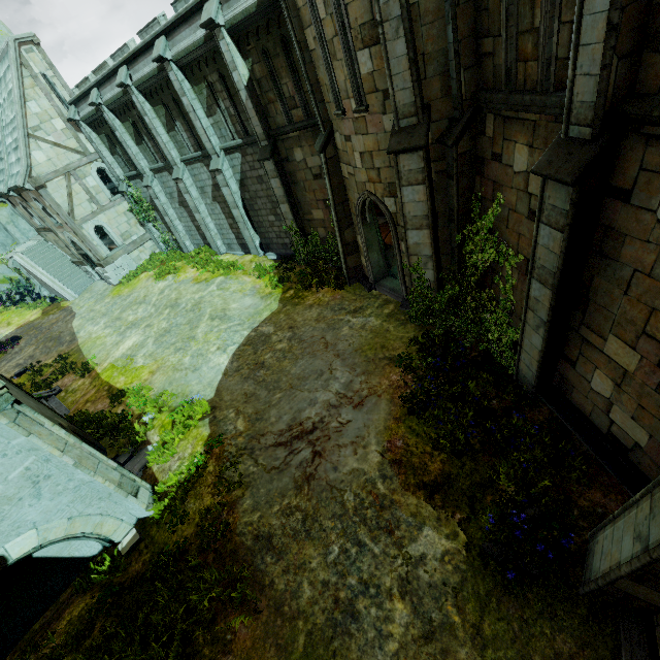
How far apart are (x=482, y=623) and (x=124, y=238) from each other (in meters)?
27.9

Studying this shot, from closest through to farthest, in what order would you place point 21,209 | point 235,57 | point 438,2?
1. point 438,2
2. point 235,57
3. point 21,209

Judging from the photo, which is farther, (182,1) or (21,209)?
(21,209)

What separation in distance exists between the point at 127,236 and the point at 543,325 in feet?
87.6

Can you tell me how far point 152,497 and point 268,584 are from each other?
157 inches

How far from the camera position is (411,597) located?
5.95 meters

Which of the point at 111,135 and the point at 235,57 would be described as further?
the point at 111,135

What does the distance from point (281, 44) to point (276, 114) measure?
2.32 metres

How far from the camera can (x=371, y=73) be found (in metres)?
7.96

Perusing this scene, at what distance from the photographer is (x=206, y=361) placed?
12.9 meters

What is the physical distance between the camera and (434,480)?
23.7 ft

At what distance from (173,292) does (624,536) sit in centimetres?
1994

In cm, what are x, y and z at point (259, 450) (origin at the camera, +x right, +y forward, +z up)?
(-197, 919, -334)

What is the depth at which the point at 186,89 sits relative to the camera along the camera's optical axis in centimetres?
1440

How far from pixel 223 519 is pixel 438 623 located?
16.0ft

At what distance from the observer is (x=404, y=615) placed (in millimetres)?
5844

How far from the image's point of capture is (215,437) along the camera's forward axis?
32.1ft

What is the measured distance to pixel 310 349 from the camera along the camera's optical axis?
38.9 ft

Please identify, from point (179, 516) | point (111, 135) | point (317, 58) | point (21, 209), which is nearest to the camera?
point (179, 516)

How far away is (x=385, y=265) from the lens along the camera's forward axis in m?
13.0

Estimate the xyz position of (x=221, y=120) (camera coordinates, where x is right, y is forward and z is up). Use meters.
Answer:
(-4.93, 14.95, 9.51)

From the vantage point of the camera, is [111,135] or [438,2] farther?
[111,135]

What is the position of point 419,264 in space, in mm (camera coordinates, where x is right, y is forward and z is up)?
(2638, 9758, 1936)
